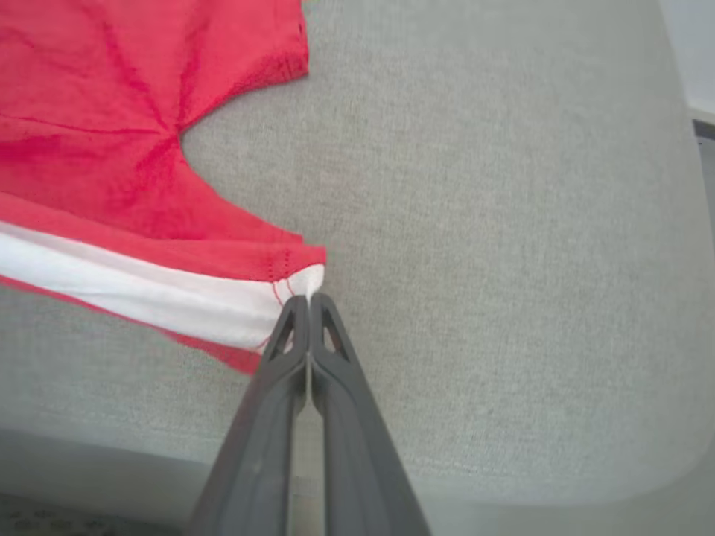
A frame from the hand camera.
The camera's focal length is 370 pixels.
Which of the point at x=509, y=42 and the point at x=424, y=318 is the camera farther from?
The point at x=509, y=42.
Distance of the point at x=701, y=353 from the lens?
27.5cm.
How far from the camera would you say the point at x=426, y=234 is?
24.2cm.
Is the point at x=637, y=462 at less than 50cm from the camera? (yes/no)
Yes.
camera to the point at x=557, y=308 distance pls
25.1cm.
